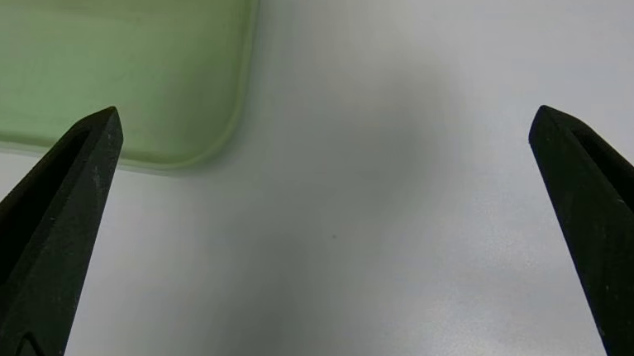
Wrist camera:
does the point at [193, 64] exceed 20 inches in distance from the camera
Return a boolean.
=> false
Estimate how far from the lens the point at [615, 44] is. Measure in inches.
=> I'd say 9.0 inches.
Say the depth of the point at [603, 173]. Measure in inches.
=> The depth is 3.8 inches.
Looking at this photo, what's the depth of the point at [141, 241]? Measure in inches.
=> That's 10.0 inches.
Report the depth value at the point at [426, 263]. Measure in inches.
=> Roughly 9.3 inches.
